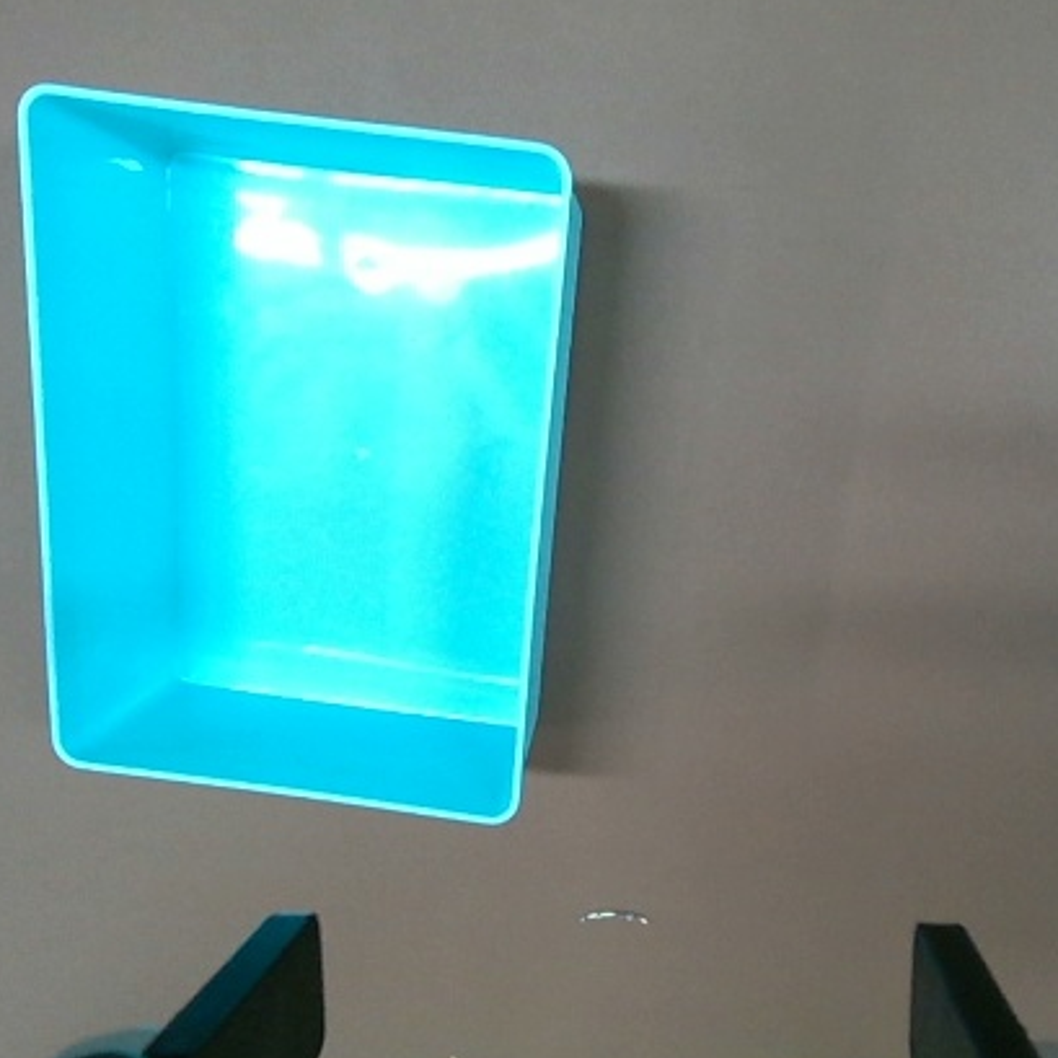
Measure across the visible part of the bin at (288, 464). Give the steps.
Actual span ≈ 24.2 cm
Edges: (37, 432), (557, 482)
Span in the image = √((557 − 37)² + (482 − 432)²) = 522 px
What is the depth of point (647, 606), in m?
0.58
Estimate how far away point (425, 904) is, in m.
0.64
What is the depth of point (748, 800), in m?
0.61
